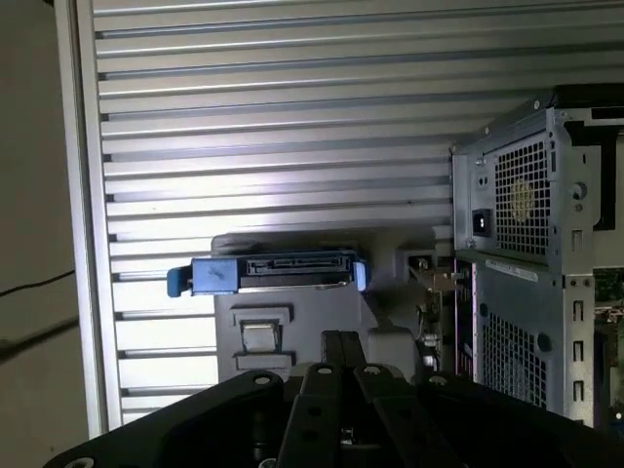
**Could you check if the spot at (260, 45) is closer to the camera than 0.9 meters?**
yes

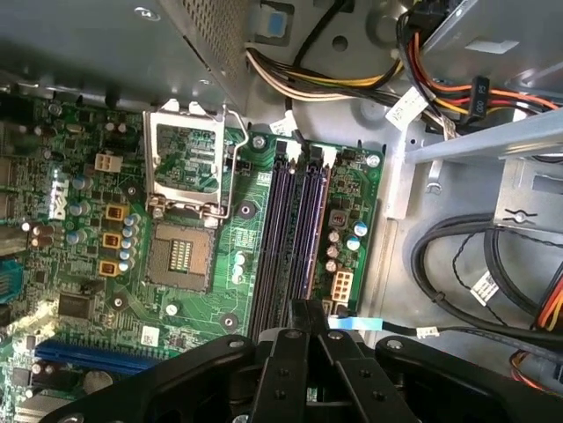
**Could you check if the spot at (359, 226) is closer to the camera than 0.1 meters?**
no

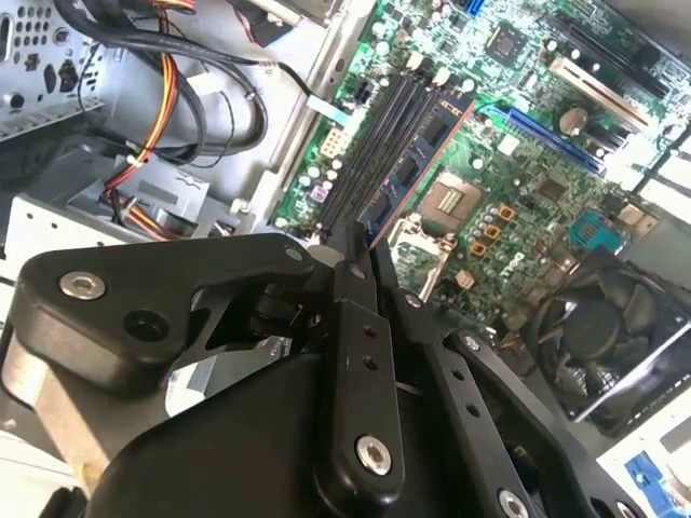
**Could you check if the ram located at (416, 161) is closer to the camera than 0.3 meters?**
yes

